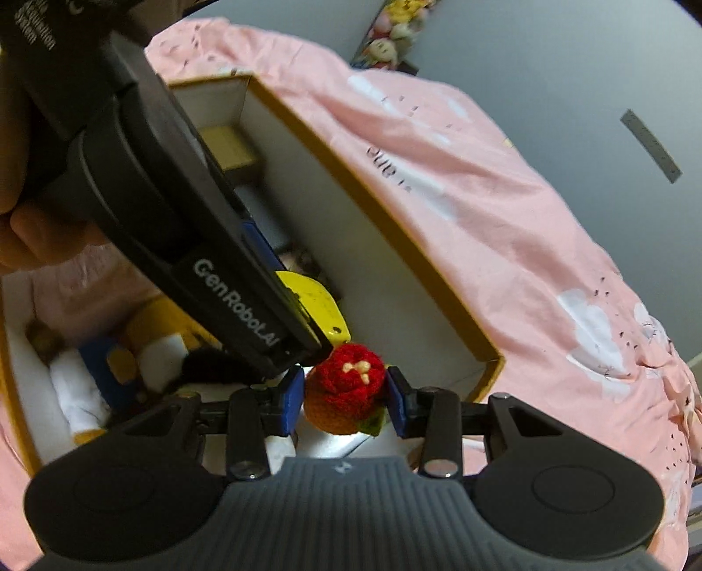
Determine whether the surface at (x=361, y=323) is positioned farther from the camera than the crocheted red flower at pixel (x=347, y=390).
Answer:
Yes.
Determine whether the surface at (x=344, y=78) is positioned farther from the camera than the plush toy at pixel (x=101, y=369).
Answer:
Yes.
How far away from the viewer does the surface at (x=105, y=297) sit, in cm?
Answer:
16 cm.
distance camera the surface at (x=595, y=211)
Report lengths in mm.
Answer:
1330 mm.
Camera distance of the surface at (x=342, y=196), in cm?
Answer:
21 cm.
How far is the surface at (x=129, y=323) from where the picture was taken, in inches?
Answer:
6 in.
